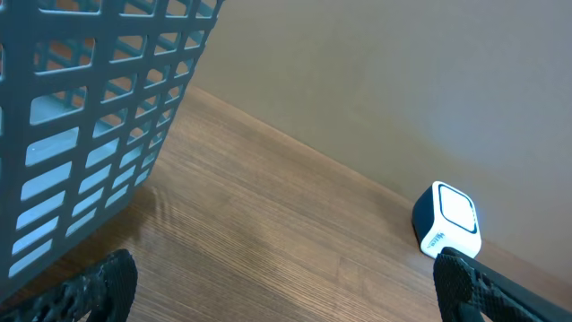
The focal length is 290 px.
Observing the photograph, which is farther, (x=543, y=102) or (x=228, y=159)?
(x=543, y=102)

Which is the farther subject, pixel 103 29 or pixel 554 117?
pixel 554 117

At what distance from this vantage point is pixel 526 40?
48.1cm

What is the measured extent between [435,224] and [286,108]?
13.80 inches

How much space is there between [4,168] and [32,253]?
94 mm

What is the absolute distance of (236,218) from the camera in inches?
14.08

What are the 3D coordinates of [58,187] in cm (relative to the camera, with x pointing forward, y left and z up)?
(15.8, 12.4, -1.4)

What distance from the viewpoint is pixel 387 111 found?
1.875 ft

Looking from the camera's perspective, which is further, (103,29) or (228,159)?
(228,159)

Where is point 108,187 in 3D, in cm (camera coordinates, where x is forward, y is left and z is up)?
(21.5, 13.1, -2.0)

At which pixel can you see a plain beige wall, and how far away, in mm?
[403,73], 537 mm

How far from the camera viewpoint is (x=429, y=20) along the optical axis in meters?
0.496

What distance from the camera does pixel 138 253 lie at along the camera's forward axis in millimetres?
265

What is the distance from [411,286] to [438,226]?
11.7 cm

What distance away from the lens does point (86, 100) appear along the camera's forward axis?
138mm

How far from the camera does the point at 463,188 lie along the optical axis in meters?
0.603

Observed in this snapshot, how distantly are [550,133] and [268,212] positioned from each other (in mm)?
542

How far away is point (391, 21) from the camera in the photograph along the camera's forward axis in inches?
20.00
